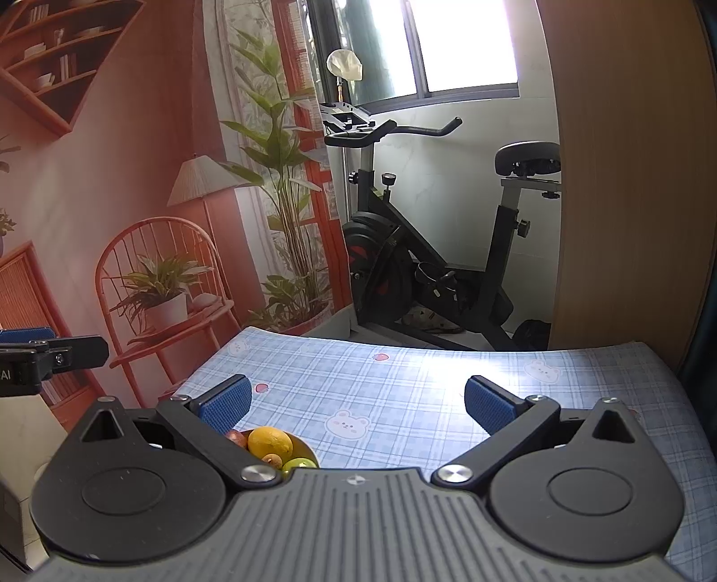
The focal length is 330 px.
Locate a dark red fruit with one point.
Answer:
(238,438)

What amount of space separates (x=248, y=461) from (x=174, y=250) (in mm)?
978

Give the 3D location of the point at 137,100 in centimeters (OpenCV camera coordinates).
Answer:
(-60.2, -55.0, 68.7)

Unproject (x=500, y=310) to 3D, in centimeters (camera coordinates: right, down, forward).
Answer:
(51.5, 4.9, 109.0)

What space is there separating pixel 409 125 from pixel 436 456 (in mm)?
1273

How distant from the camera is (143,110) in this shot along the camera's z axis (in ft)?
2.33

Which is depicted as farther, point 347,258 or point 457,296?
point 347,258

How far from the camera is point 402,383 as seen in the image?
1.747 feet

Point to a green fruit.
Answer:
(298, 464)

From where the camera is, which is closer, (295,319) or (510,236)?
(510,236)

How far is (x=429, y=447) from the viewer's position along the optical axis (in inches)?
16.05

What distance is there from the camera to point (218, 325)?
40.91 inches

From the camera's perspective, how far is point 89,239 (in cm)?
69.9

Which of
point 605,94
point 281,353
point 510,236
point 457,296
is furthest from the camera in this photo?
point 457,296

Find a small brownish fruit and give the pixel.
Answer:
(272, 458)

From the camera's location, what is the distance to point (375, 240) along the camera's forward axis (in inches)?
51.45

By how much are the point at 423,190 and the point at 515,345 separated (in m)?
0.75

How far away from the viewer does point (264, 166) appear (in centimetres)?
101.8

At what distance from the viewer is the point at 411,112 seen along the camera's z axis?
48.18 inches

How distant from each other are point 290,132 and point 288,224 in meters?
0.32
